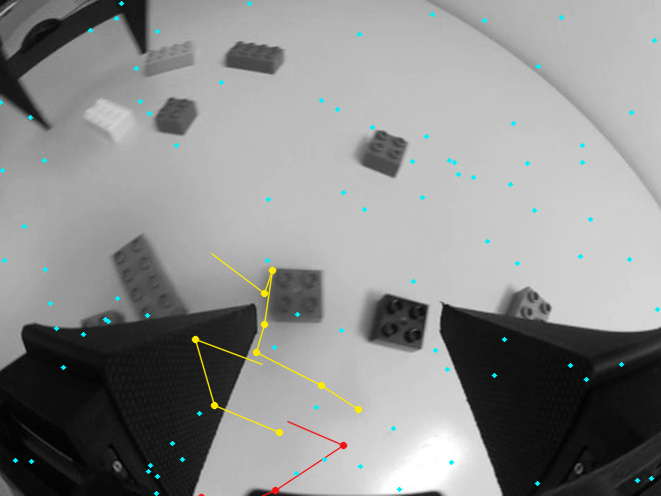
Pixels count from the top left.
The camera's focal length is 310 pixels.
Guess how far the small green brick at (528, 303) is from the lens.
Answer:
21.5 cm
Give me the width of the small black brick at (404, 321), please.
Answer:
3.4 cm
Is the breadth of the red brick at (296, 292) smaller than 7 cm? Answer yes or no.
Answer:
Yes
